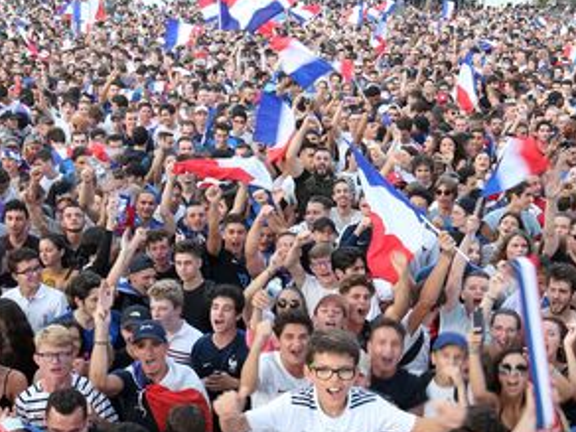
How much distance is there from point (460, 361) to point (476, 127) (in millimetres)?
6862

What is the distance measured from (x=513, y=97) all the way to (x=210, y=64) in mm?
6875

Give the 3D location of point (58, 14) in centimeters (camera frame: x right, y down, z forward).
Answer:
(-899, -787, 3488)

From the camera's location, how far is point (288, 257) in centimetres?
537

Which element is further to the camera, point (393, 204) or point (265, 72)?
point (265, 72)

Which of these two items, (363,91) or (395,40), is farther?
(395,40)

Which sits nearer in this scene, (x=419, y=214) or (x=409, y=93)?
(x=419, y=214)

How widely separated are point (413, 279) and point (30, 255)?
2.37 meters

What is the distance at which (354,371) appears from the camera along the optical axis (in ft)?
11.5

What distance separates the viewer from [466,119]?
1140 centimetres

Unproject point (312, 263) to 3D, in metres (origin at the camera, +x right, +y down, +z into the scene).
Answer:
(0.16, 0.31, 5.80)

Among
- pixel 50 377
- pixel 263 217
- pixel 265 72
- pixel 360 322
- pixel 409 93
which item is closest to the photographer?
pixel 50 377

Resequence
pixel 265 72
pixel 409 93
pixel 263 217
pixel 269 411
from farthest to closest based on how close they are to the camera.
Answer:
pixel 265 72 > pixel 409 93 > pixel 263 217 > pixel 269 411

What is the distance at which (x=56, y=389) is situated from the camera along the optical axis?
13.6ft

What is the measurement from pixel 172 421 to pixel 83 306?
1.79m

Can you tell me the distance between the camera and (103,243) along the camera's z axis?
6.55 m

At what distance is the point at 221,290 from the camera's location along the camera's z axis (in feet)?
16.5

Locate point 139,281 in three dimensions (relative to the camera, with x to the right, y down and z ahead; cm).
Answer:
(-99, 43, 591)

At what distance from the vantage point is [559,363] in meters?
4.99

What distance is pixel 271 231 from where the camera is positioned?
22.3ft

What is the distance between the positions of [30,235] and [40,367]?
2.85 metres

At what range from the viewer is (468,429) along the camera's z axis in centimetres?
381

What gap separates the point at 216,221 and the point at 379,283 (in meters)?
1.44
